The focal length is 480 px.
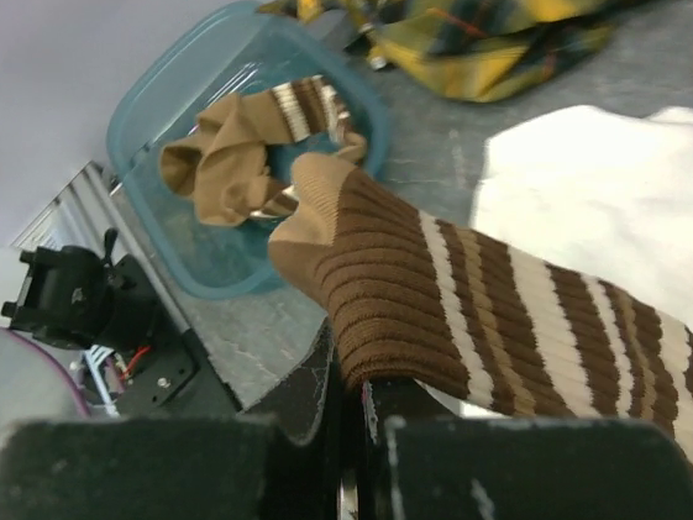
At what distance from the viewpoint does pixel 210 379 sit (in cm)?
48.3

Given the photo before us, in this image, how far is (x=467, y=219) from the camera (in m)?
0.43

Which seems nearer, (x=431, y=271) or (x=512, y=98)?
(x=431, y=271)

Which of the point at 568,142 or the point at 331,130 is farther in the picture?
the point at 331,130

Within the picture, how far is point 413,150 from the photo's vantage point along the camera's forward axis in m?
0.48

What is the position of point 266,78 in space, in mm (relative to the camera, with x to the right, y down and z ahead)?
(-100, -227, 603)

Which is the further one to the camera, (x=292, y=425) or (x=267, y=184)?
(x=267, y=184)

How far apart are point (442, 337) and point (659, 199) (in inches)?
11.76

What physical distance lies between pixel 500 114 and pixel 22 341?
0.65 metres

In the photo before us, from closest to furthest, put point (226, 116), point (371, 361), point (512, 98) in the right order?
point (371, 361)
point (512, 98)
point (226, 116)

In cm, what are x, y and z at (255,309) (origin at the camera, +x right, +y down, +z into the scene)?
(-9.3, 5.0, 49.5)

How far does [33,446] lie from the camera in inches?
1.33

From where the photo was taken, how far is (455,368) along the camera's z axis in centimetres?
10.0

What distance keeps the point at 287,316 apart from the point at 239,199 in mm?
127

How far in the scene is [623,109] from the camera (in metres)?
0.41

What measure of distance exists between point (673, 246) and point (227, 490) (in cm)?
35.3

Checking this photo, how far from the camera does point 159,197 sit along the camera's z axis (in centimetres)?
58.6

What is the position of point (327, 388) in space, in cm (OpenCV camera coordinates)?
(-0.3, 2.4, 9.1)

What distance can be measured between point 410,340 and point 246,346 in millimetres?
404

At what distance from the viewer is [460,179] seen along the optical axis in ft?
1.47

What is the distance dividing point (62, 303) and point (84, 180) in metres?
0.35

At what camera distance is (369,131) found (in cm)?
42.4

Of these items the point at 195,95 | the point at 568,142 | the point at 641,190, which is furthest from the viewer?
the point at 195,95
